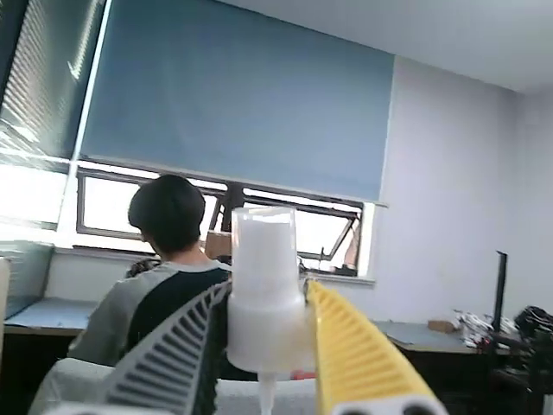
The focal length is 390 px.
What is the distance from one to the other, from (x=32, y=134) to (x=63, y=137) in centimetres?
29.4

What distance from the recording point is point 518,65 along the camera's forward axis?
2.334m

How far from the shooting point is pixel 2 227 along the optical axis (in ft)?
4.254

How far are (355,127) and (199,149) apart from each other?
906 millimetres

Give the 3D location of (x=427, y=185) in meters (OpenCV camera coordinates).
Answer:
(0.932, -0.143, 2.435)

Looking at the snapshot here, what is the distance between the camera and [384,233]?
7.725 ft

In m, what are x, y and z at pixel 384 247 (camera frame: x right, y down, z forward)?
(0.642, 0.237, 2.353)

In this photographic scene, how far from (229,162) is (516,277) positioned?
1952 millimetres

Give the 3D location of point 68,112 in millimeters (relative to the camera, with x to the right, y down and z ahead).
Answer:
(-905, -414, 1696)

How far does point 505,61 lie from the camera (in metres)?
2.323

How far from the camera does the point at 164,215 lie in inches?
35.10

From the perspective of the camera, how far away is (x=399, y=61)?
7.847 feet

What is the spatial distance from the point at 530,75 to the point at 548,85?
6.96 inches

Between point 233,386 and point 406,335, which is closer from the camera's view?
point 233,386

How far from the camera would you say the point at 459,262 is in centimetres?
250.2

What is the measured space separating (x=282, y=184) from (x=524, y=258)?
1.633 metres

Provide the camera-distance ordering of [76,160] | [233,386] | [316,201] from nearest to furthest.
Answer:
[233,386]
[76,160]
[316,201]

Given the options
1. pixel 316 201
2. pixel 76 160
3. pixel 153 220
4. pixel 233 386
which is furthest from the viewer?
pixel 316 201

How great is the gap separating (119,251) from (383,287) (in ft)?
4.930

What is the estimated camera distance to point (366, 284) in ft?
7.588

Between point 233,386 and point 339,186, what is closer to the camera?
point 233,386

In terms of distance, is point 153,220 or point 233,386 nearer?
point 233,386

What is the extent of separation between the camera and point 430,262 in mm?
2448
